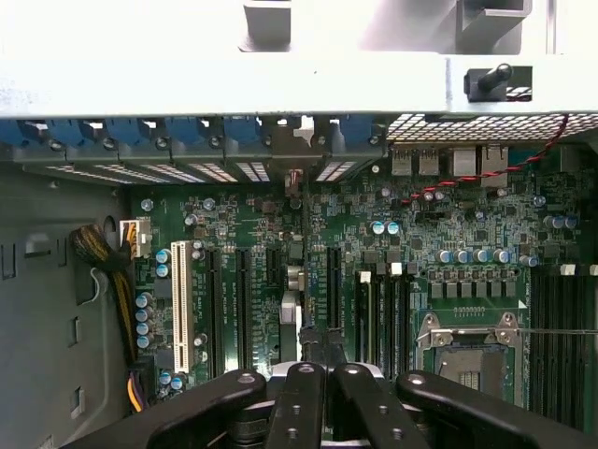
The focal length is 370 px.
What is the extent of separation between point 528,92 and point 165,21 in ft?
0.82

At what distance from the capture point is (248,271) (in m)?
0.25

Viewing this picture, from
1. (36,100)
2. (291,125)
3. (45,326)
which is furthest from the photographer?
(45,326)

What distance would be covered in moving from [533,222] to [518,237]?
0.02 metres

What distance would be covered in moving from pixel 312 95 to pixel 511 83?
2.25 inches

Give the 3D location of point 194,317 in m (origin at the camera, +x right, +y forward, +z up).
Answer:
(-0.070, 0.250, -0.060)

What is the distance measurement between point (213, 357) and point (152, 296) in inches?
2.31

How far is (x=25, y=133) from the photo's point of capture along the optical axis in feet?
0.42

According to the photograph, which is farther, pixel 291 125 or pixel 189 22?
pixel 189 22

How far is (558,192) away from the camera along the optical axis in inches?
10.06

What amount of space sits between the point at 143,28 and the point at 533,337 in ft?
1.15

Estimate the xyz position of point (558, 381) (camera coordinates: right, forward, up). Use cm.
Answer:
(18.5, 25.8, -10.8)

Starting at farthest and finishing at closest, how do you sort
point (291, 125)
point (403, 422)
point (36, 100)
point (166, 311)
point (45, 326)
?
point (166, 311) → point (45, 326) → point (291, 125) → point (36, 100) → point (403, 422)

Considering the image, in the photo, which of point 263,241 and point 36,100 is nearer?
point 36,100

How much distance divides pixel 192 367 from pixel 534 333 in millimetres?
237

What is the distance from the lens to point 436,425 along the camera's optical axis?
0.09 m

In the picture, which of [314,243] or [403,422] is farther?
[314,243]

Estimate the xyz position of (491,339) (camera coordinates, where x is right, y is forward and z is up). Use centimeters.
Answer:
(13.5, 25.5, -7.7)

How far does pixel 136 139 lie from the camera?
0.13 meters

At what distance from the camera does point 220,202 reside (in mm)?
250

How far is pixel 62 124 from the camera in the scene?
0.411 ft

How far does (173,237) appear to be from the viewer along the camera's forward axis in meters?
0.25

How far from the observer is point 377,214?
252mm
